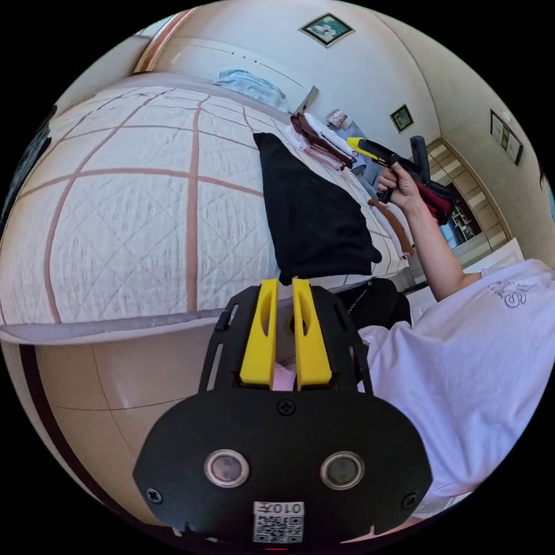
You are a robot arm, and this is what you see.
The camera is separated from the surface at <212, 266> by 18.2 centimeters.
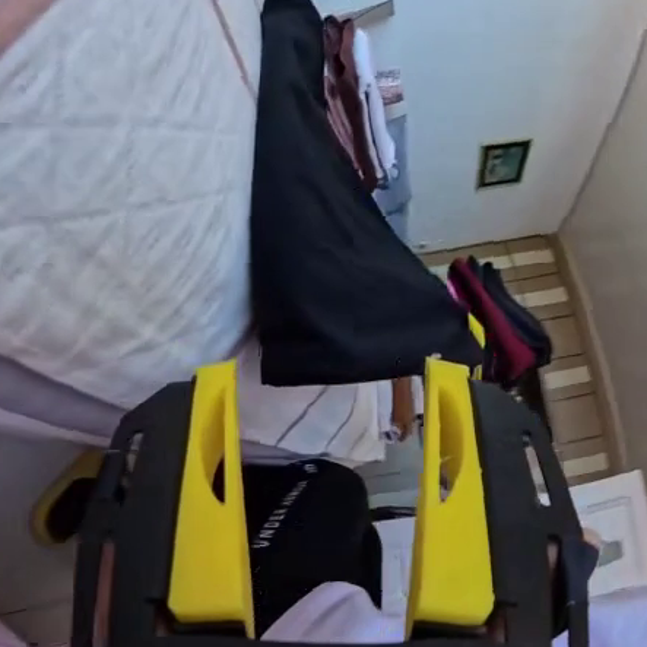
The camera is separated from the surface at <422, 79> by 252.8 centimeters.
